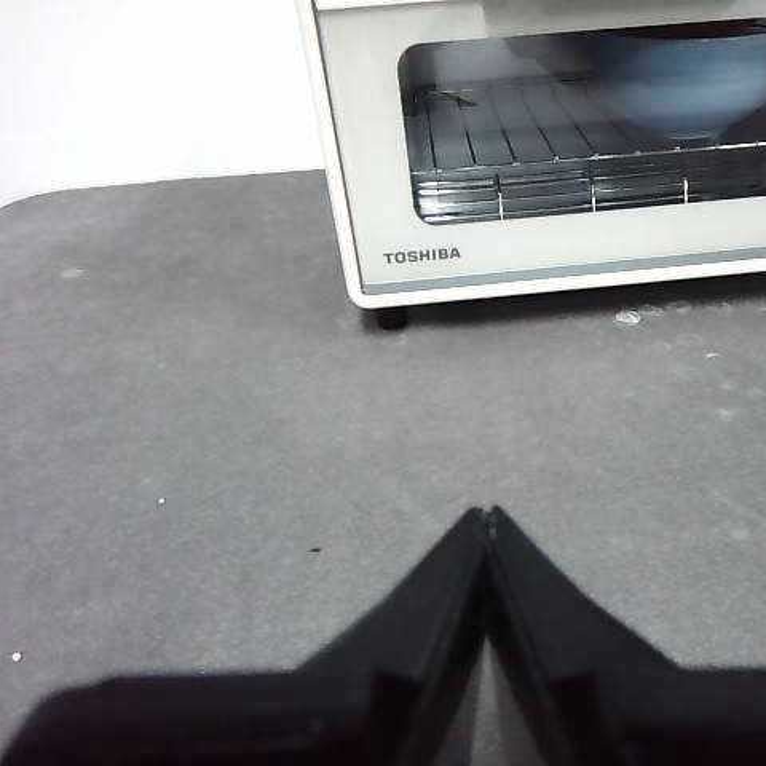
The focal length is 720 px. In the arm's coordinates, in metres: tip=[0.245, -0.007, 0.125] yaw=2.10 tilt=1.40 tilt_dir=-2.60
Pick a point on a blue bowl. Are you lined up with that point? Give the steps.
Blue bowl: at (688, 82)
Spot straight below the gripper: below the image
Error right in the image ≈ 0.100 m
Error up in the image ≈ 0.291 m
Image right, in the arm's axes = (cos(yaw), sin(yaw)) = (cos(2.10), sin(2.10)) = (-0.505, 0.863)
Image up, in the arm's axes = (-sin(yaw), cos(yaw)) = (-0.863, -0.505)
Move = error right × image right + error up × image up = 0.100 × (-0.505, 0.863) + 0.291 × (-0.863, -0.505) = (-0.302, -0.061) m
Goal = tip + move = (0.245, -0.007) + (-0.302, -0.061) = (-0.057, -0.068) m
Length of the move = √((-0.302)² + (-0.061)²) = 0.308 m
Lined up (within 0.02 m)? 0.308 ≥ 0.02, so no
